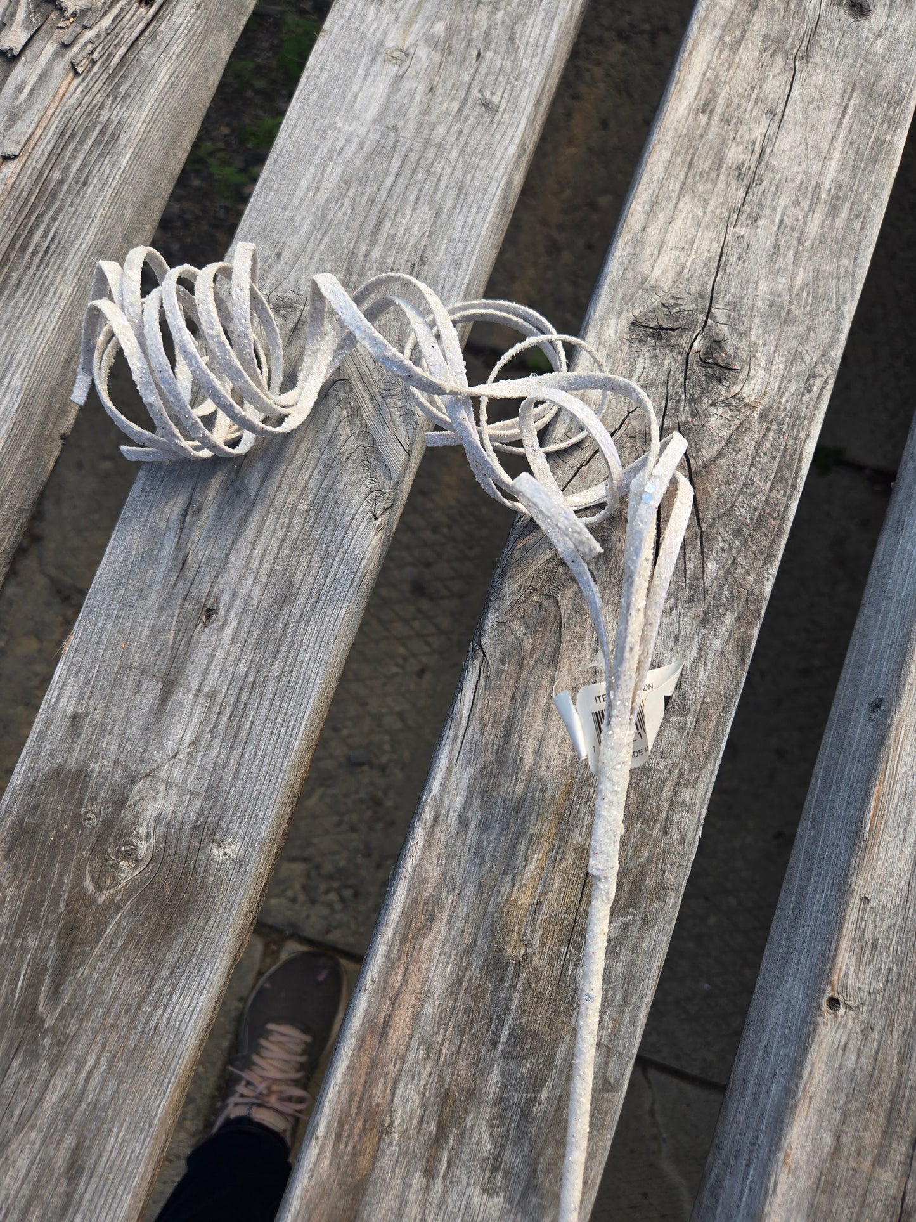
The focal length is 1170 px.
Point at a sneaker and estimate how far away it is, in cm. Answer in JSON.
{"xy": [284, 1041], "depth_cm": 132.7}
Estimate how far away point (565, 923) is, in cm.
89.5
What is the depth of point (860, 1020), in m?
0.887
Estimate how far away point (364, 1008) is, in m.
0.892
